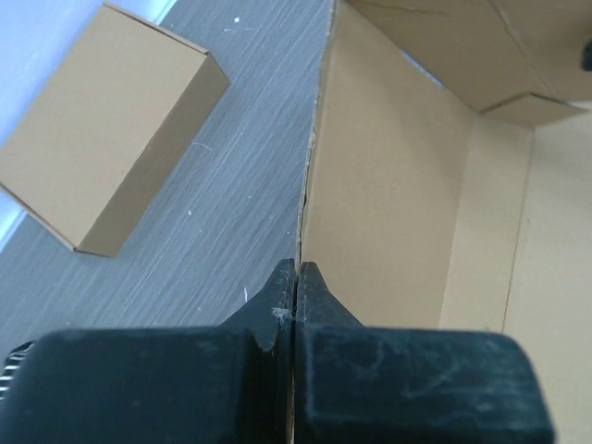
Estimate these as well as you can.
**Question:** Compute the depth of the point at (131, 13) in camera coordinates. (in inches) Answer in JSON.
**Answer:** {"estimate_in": 17.0}

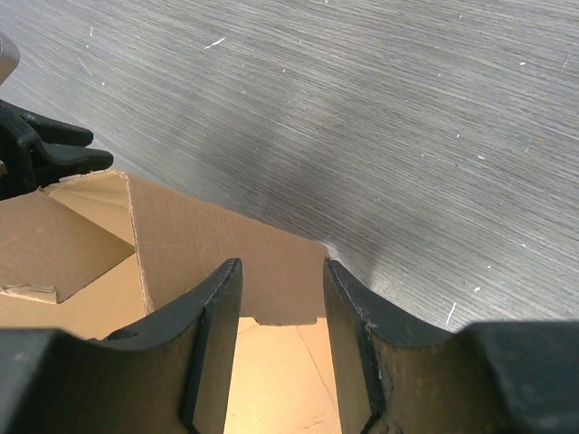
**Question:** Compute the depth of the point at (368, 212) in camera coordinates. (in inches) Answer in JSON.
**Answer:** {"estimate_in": 10.9}

